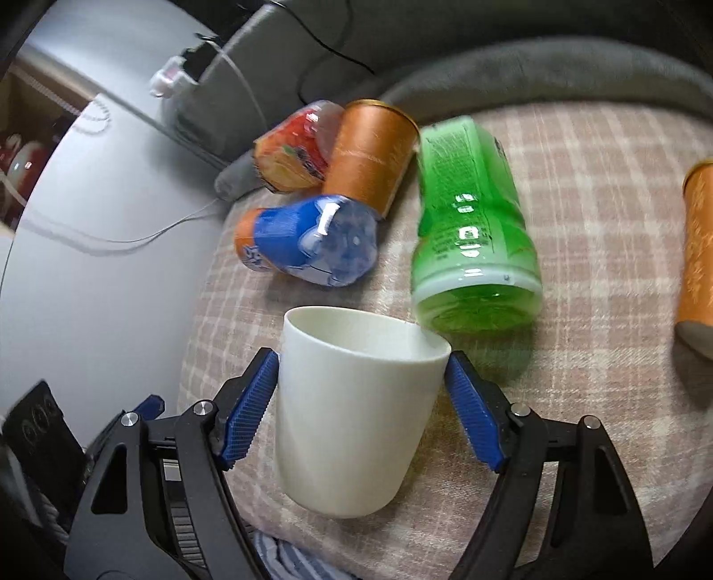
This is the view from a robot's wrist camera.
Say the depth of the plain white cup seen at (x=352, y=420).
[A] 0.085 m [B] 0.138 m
A
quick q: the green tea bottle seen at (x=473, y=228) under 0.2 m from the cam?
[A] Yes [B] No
A
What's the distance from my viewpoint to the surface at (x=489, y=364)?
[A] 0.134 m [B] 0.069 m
A
